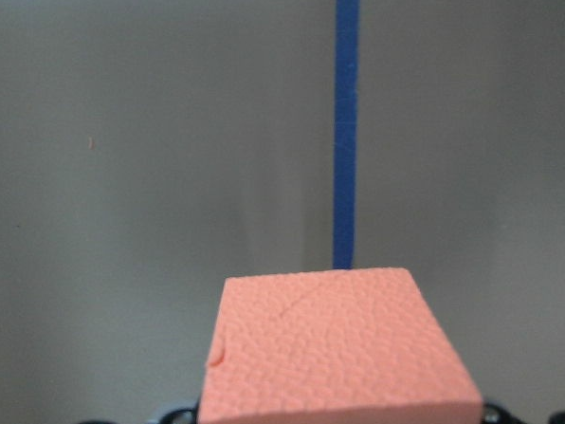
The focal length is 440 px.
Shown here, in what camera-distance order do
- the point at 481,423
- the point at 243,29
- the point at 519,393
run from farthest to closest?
1. the point at 519,393
2. the point at 243,29
3. the point at 481,423

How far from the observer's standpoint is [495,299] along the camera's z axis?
8.23 inches

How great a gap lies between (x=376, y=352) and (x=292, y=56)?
0.446 ft

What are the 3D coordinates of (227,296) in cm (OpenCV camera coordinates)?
(-1.7, 2.5, 13.2)

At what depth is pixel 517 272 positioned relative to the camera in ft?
0.68

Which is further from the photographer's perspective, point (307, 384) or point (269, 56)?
point (269, 56)

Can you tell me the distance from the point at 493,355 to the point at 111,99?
21.9 centimetres

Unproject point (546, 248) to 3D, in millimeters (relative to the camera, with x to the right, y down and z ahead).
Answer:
(123, 17, 203)

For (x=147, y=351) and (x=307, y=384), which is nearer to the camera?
(x=307, y=384)

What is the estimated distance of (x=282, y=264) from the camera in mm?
212

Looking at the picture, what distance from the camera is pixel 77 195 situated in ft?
0.69

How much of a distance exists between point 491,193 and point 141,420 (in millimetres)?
209

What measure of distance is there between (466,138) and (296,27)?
9.0cm

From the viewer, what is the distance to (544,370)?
0.21 m

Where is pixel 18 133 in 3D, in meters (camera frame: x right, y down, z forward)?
(-0.124, -0.037, 0.207)

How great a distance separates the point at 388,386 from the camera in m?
0.10

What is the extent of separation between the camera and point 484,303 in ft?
0.69

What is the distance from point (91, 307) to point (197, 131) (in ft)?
0.34

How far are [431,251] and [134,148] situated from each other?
14.7 centimetres

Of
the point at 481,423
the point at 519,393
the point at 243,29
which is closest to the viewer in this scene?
the point at 481,423

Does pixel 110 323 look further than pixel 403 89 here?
Yes

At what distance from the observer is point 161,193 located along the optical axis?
0.21 m

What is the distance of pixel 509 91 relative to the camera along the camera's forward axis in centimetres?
19.1
